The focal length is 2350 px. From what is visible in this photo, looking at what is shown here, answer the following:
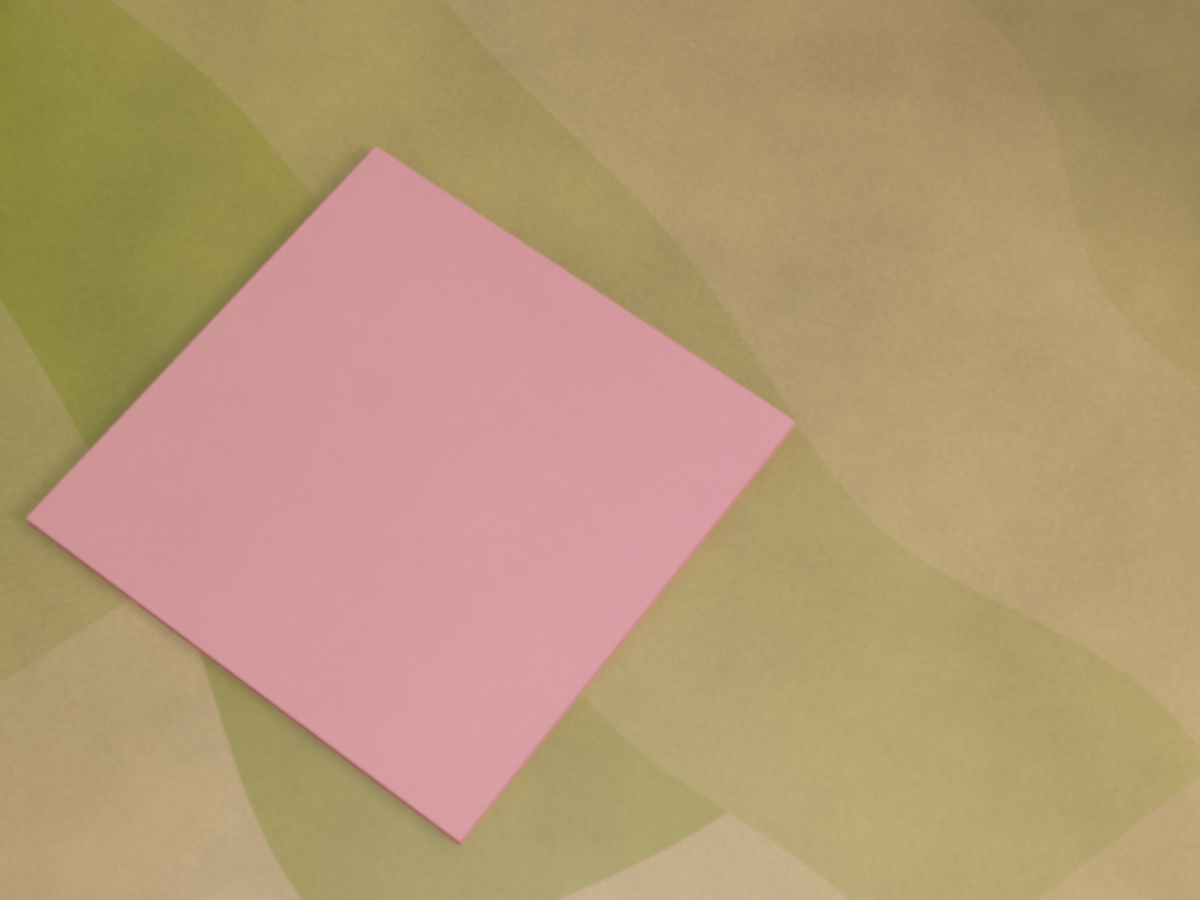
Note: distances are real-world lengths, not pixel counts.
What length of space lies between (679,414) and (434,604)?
0.047 m

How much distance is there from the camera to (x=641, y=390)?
13.92 inches

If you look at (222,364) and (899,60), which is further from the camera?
(899,60)

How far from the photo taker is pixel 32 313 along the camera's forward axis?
36.1 centimetres

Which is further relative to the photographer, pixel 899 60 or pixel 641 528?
pixel 899 60

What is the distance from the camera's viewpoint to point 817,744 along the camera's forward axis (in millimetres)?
332

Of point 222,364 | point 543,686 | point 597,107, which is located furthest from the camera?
point 597,107

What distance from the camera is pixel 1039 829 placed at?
1.071ft

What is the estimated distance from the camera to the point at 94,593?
1.119 ft

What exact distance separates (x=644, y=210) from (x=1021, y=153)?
0.061 meters

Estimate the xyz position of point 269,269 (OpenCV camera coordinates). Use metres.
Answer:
(-0.051, -0.028, 0.362)

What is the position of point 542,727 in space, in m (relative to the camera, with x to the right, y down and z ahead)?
(-0.008, 0.039, 0.330)

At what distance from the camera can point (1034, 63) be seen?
38.3 centimetres

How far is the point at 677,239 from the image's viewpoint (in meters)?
0.368

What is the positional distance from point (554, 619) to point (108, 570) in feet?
0.214

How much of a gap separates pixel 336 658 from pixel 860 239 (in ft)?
0.347

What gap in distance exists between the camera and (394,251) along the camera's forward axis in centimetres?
36.4

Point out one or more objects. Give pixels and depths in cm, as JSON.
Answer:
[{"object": "tile", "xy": [414, 488], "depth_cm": 34.6}]
